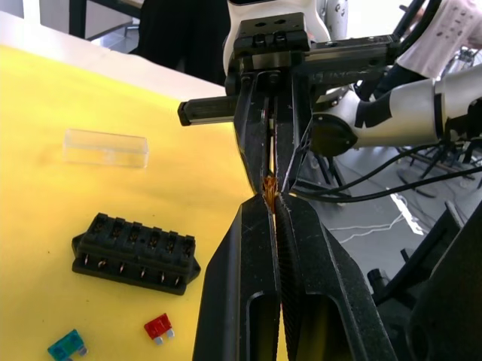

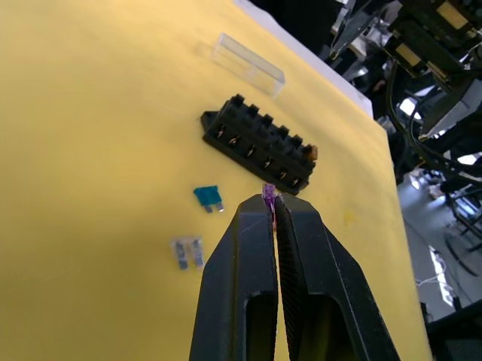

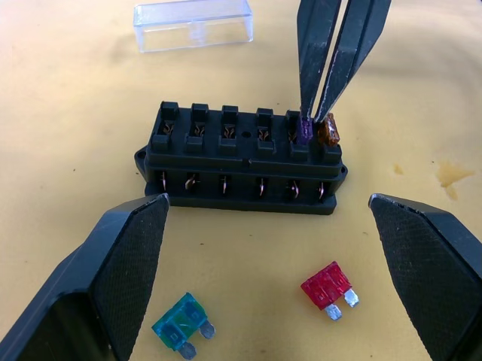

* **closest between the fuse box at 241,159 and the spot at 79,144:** the fuse box at 241,159
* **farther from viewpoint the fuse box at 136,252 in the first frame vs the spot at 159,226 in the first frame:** the spot at 159,226 in the first frame
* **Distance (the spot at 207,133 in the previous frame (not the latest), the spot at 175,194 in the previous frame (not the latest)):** 7 cm
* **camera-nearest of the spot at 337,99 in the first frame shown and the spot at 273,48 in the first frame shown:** the spot at 273,48 in the first frame shown
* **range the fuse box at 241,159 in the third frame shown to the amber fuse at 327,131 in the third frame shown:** 4 cm
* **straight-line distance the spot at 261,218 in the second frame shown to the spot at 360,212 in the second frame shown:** 26 cm
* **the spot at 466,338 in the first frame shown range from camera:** 24 cm
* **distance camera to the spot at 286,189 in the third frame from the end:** 11 cm
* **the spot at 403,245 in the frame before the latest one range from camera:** 32 cm
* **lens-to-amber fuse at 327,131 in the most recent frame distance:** 14 cm
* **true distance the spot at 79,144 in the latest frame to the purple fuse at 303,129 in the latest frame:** 13 cm
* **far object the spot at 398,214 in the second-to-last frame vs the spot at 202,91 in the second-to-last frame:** the spot at 398,214 in the second-to-last frame
